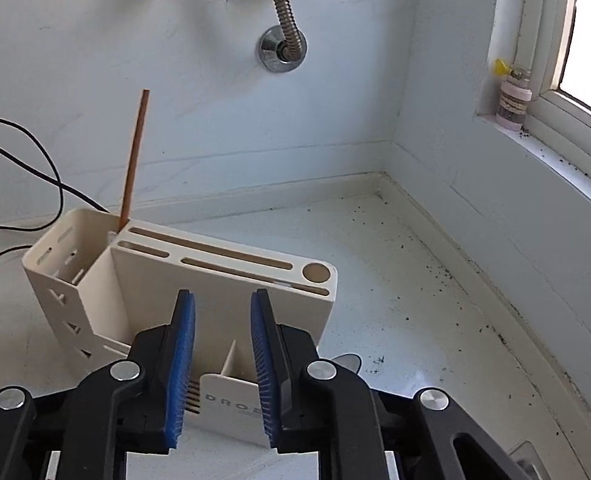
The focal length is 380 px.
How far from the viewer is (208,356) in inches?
11.46

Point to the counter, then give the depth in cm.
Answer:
[436, 288], 49.3 cm

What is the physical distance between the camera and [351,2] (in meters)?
0.424

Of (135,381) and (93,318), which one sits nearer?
(135,381)

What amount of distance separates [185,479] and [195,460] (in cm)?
2.1

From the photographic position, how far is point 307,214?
1.924 ft

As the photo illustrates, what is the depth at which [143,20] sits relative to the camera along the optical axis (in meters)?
0.341

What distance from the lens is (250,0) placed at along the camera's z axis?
37.6 centimetres

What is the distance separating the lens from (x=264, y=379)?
3.36 inches

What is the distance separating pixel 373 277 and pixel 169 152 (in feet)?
1.044

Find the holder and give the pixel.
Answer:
[223,288]

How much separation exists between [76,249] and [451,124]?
487 mm

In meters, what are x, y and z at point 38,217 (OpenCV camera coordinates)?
(-0.358, -0.026, 0.436)

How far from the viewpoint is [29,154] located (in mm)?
377

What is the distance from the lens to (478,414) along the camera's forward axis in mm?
348

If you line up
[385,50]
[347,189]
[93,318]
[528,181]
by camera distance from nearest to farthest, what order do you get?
1. [93,318]
2. [528,181]
3. [385,50]
4. [347,189]

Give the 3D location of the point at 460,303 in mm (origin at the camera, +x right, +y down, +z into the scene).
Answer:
(231, 89, 477)

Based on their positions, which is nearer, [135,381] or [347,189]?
[135,381]

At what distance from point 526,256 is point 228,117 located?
1.398 feet
